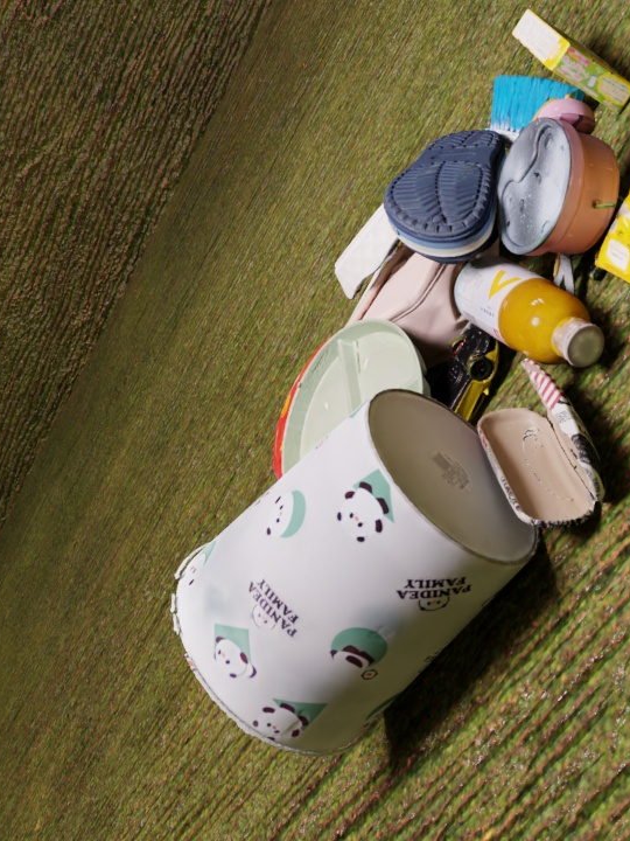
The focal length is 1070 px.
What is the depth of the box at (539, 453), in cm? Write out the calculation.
Edge pixels: (520, 362), (595, 511)
Real size ≈ 13.5 cm
Size in pixels = sqrt((595 - 520)^2 + (511 - 362)^2) = 167 px
Depth = focal length * real size / size in pixels = 1070 * 13.5 / 167 = 86.5 cm
